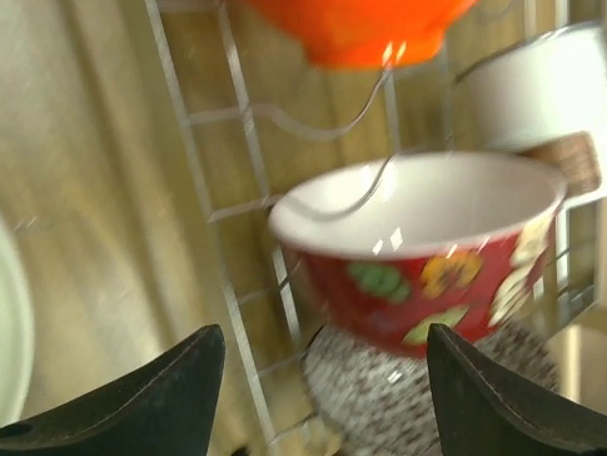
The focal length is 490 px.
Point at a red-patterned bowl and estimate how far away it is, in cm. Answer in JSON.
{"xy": [446, 246], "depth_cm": 15.4}
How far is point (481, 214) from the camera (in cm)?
21.0
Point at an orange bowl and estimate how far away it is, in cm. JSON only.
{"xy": [352, 20], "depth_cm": 15.9}
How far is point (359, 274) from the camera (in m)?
0.164
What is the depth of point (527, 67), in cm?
23.9
